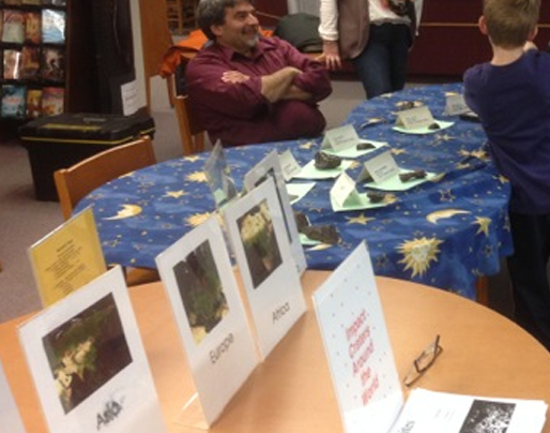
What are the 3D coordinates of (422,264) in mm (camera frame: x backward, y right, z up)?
(-2184, 325, -105)

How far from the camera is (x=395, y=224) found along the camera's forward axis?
2332 millimetres

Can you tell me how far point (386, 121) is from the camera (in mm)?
3390

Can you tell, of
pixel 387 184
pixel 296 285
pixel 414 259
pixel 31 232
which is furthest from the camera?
pixel 31 232

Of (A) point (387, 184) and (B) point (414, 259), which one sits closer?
(B) point (414, 259)

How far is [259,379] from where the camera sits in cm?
163

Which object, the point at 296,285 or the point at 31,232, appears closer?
the point at 296,285

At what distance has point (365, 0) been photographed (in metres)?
4.31

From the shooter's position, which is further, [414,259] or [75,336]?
[414,259]

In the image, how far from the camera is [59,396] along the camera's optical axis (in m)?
1.20

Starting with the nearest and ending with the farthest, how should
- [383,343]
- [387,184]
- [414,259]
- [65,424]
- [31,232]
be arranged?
[65,424]
[383,343]
[414,259]
[387,184]
[31,232]

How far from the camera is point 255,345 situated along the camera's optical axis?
1.70 m

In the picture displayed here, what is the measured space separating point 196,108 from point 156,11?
12.3 feet

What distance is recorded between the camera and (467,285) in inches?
90.7

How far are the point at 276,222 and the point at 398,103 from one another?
6.65 feet

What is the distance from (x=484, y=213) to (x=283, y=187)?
28.2 inches

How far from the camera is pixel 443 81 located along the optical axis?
310 inches

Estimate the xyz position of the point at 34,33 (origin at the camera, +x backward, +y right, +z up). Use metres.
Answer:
(-6.47, -1.57, 1.19)

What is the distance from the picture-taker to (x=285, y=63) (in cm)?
386

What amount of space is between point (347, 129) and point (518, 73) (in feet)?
2.09

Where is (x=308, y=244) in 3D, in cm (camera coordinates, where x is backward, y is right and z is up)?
(-224, 8, -6)

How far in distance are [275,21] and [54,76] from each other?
2699mm

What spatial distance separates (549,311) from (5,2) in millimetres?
4761
